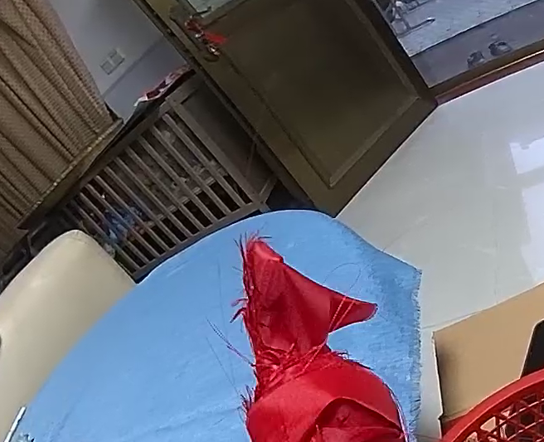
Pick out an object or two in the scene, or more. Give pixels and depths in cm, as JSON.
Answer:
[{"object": "cardboard box", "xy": [484, 351], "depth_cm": 50.6}]

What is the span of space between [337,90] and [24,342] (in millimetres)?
1715

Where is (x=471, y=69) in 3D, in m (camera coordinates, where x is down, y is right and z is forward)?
(-0.893, 1.066, 2.614)

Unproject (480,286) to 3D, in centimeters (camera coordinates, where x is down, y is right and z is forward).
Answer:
(16.2, 55.6, 127.6)

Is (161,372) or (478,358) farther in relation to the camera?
(161,372)

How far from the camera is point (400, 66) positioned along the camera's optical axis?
2.436m

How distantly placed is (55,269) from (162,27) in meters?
1.143

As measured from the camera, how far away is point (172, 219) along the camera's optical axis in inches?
102.42

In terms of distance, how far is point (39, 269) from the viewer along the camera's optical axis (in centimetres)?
115.1

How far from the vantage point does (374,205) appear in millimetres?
2071

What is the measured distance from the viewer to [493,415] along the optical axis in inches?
11.92

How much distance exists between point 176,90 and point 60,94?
1366 mm

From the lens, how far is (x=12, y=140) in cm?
341.4

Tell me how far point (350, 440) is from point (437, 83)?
284.5cm

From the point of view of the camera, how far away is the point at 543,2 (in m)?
2.381

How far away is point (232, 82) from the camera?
6.513ft

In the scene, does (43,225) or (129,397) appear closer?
(129,397)

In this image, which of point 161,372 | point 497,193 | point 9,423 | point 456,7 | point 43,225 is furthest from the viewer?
point 43,225
